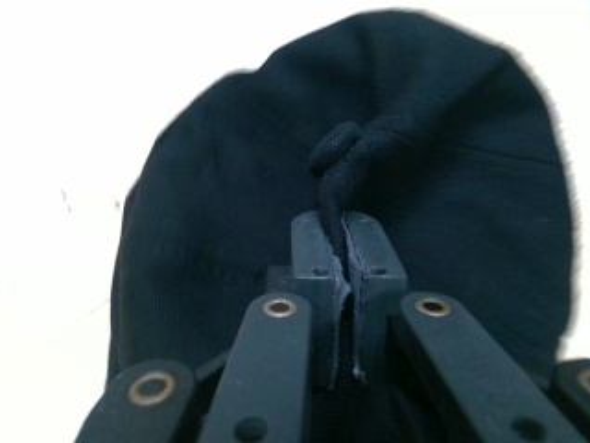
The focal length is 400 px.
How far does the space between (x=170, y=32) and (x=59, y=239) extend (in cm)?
14.6

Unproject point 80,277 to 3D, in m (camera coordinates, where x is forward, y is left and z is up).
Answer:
(0.179, 0.097, -0.025)

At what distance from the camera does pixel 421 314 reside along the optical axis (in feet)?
0.232

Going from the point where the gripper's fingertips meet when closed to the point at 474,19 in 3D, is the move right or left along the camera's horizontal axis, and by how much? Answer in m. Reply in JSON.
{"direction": "right", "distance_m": 0.106}

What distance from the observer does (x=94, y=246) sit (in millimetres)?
186

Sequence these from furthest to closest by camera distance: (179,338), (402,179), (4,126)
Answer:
(4,126) > (402,179) > (179,338)

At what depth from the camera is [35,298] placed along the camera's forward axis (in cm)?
17.5

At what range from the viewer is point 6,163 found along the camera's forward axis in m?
0.207

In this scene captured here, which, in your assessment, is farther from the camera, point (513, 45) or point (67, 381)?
point (513, 45)

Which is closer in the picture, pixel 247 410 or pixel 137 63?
pixel 247 410

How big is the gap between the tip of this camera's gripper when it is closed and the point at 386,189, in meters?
0.045

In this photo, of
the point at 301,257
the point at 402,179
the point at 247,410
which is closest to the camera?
the point at 247,410

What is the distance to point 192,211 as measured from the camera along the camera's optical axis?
0.524 feet

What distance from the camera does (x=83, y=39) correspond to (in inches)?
9.76

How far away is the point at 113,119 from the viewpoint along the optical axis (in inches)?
8.64

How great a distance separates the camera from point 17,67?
23.8cm

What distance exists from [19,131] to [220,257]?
153mm

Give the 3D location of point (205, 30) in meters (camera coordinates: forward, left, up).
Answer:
(0.251, 0.057, 0.120)

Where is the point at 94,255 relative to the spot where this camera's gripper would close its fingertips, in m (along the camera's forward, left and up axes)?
(0.070, 0.101, -0.008)

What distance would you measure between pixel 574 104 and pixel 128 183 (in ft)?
0.804

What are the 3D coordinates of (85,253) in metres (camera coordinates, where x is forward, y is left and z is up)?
(0.184, 0.098, -0.015)

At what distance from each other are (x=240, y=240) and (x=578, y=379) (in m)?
0.117

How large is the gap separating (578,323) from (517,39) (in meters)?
0.173

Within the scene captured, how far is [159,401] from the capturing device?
0.053 m

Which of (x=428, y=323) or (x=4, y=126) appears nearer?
(x=428, y=323)

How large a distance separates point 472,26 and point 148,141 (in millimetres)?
210

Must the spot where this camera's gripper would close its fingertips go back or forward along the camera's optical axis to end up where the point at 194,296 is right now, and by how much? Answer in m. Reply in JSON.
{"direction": "forward", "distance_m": 0.025}
